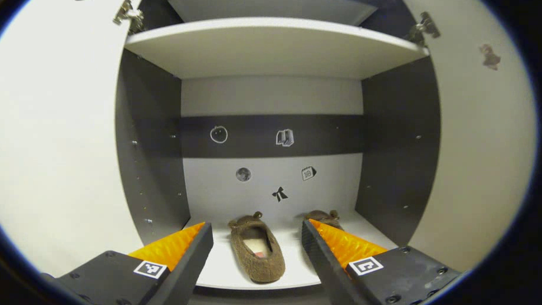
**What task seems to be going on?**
The gripper seems to be putting slippers into a cabinet or taking them out.

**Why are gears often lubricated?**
Lubrication reduces friction and wear between the gear teeth.

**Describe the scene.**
A gripper with two orange fingertips reaches toward an open cabinet with white doors, a white shelf and dark side walls. Brown slippers rest on the bottom of the cabinet. Small stickers or drawings decorate the back panel, which has a dark stripe across it.

**Please report the distance between the lens and the open shoe cabinet at column 272, row 48. Give it in centimetres. Return JSON.**
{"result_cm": 26.3}

**More than 55 cm between the camera and the point at column 188, row 21? Return JSON.**
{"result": false}

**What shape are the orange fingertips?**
They are wedge-shaped, tapering to a point.

